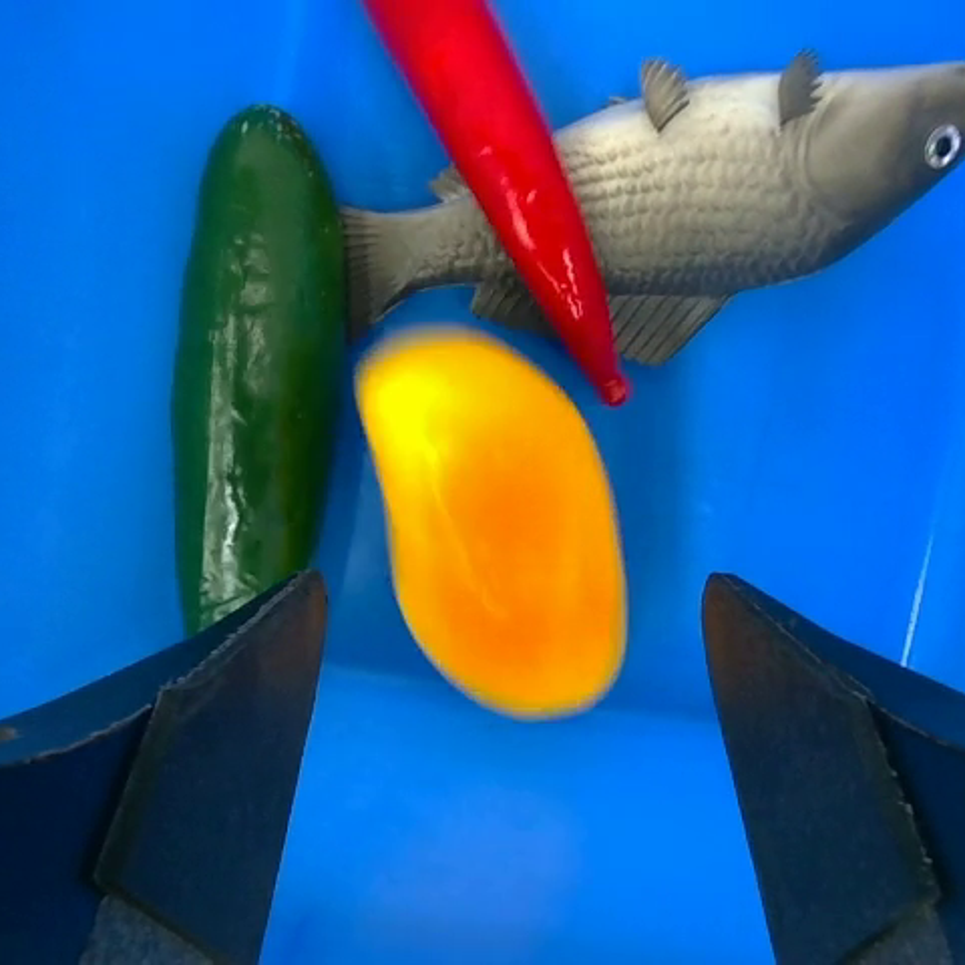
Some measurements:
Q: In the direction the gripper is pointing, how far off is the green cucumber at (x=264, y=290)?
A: Roughly 10.1 cm.
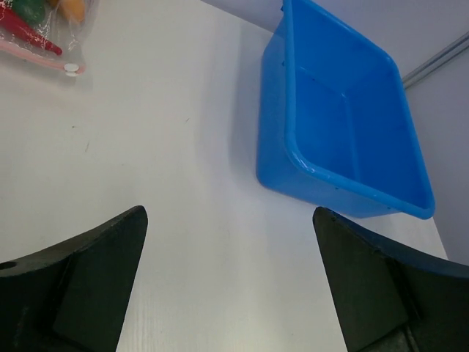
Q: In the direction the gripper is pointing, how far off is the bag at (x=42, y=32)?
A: Roughly 29.3 cm.
